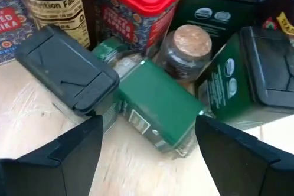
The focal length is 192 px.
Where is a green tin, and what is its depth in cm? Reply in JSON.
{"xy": [159, 109], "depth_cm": 13.7}
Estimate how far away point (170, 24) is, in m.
0.168
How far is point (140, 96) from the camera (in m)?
0.140
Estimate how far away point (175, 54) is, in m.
0.146
